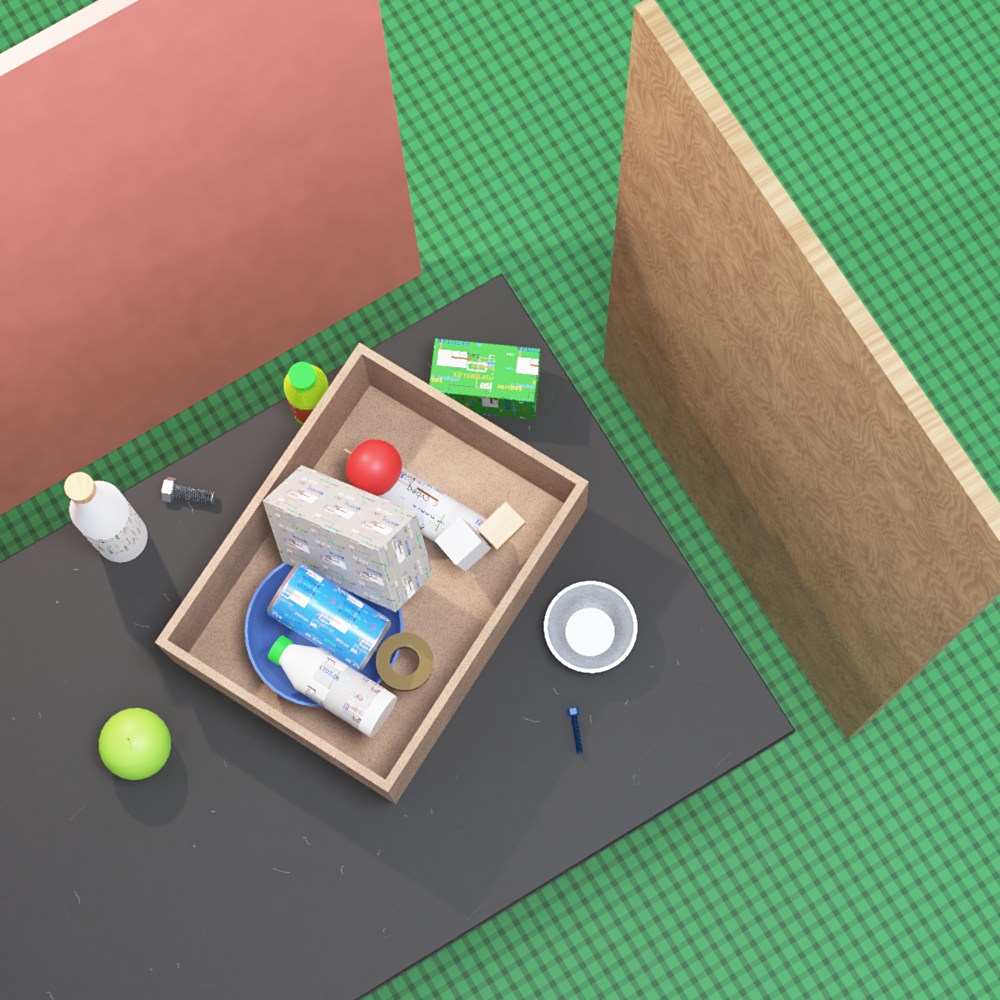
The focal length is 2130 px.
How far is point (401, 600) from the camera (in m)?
2.279
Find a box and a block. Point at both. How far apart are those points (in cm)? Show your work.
Box: at (488, 377), depth ≈ 241.0 cm
Block: at (501, 526), depth ≈ 236.4 cm
Difference across the image ≈ 16.8 cm
Depth difference = 241.0 - 236.4 = 4.6 cm
Distance = √(difference across the image² + depth difference²) = √(16.8² + 4.6²) = 17.4 cm
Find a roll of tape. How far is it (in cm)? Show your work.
Pixel: (412, 645)
Edges: (405, 633), (405, 691)
Apparent size = 691 - 633 = 58 px
Actual size ≈ 6.3 cm
Depth = focal length · actual size / apparent size = 2130 · 6.3 / 58 = 231.4 cm
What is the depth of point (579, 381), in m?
3.163
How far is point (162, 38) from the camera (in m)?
2.181
